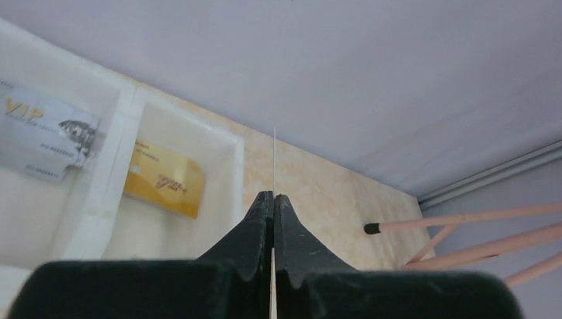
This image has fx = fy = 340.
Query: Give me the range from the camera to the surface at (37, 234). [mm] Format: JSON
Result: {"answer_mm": 261}
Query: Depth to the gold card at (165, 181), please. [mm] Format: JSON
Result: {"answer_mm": 337}
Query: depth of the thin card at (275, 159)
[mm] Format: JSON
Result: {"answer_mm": 512}
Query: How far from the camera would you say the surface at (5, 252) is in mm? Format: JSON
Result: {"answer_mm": 242}
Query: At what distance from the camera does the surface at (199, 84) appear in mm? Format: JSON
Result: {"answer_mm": 424}
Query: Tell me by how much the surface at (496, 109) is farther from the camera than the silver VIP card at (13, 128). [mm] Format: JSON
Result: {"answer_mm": 319}
